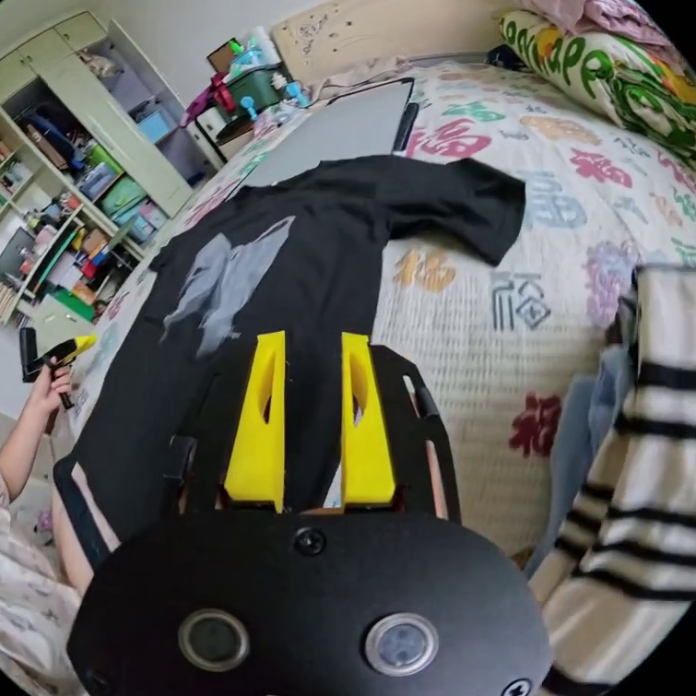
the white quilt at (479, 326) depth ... 30.8 cm.
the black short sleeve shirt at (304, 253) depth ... 44.2 cm.
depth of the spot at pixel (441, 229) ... 38.4 cm.
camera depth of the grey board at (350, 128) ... 73.8 cm.
